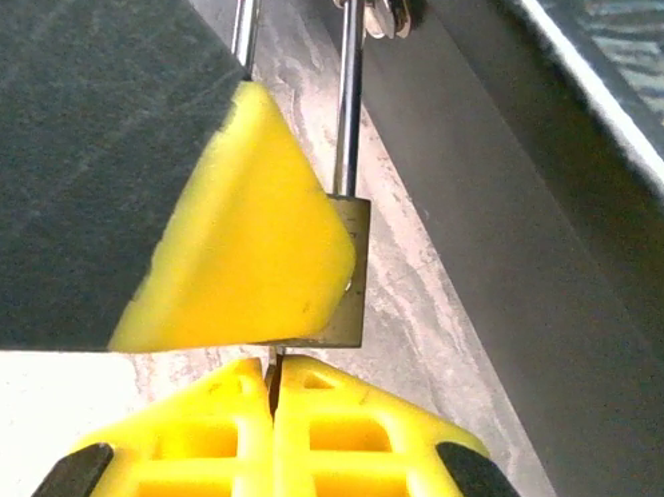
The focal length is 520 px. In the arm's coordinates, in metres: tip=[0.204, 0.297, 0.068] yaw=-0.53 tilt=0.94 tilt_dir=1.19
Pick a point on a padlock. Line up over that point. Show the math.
Padlock: at (357, 302)
Where the gripper would land: (275, 386)
Offset right in the image ≈ 0.016 m
Offset up in the image ≈ 0.012 m
Image right, in the arm's axes = (cos(yaw), sin(yaw)) = (cos(-0.53), sin(-0.53)) = (0.863, -0.506)
Image up, in the arm's axes = (-sin(yaw), cos(yaw)) = (0.506, 0.863)
Move = offset right × image right + offset up × image up = 0.016 × (0.863, -0.506) + 0.012 × (0.506, 0.863) = (0.020, 0.002) m
Goal = tip + move = (0.204, 0.297) + (0.020, 0.002) = (0.224, 0.299) m
Length of the move = √(0.020² + 0.002²) = 0.02010 m
Already lined up (within 0.02 m)? 0.02010 ≥ 0.02, so no
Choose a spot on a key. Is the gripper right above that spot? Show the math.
Key: at (274, 366)
Where the gripper would land: (275, 386)
Offset right in the image ≈ 0.002 m
Offset up in the image ≈ 0.002 m
Image right, in the arm's axes = (cos(yaw), sin(yaw)) = (cos(-0.53), sin(-0.53)) = (0.863, -0.506)
Image up, in the arm's axes = (-sin(yaw), cos(yaw)) = (0.506, 0.863)
Move = offset right × image right + offset up × image up = 0.002 × (0.863, -0.506) + 0.002 × (0.506, 0.863) = (0.003, 0.001) m
Goal = tip + move = (0.204, 0.297) + (0.003, 0.001) = (0.207, 0.298) m
Length of the move = √(0.003² + 0.001²) = 0.003 m
Lined up (within 0.02 m)? 0.003 < 0.02, so yes
